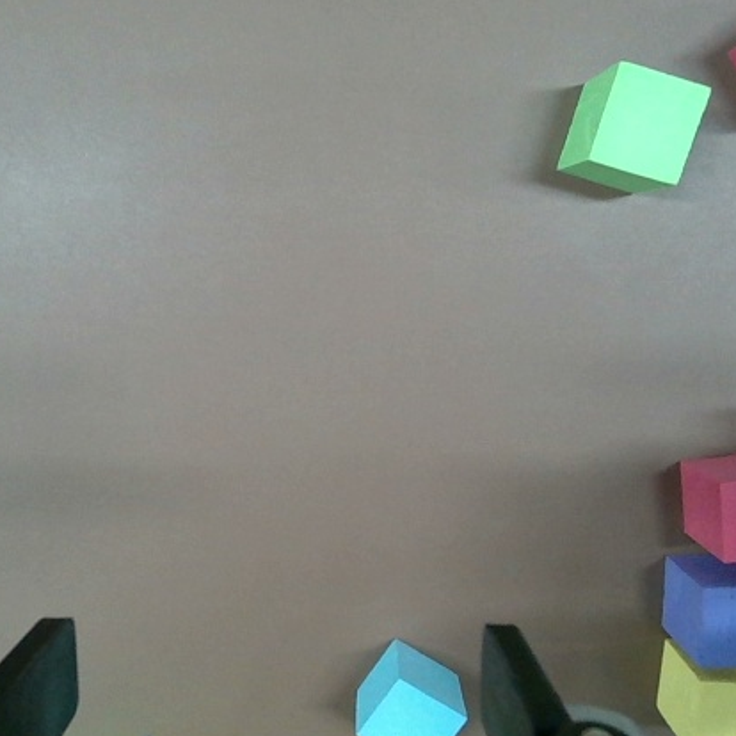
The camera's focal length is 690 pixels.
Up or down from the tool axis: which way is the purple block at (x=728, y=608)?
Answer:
The gripper should go down.
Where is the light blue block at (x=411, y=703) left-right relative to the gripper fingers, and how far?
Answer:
About 7.5 cm right.
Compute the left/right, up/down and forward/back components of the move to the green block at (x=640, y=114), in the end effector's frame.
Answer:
Go 20.7 cm right, 21.5 cm up and 28.1 cm forward.
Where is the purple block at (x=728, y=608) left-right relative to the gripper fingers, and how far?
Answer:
About 29.4 cm right.
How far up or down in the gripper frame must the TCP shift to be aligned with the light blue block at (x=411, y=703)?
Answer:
Move 19.2 cm down.
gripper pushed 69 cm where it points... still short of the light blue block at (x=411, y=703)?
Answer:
No
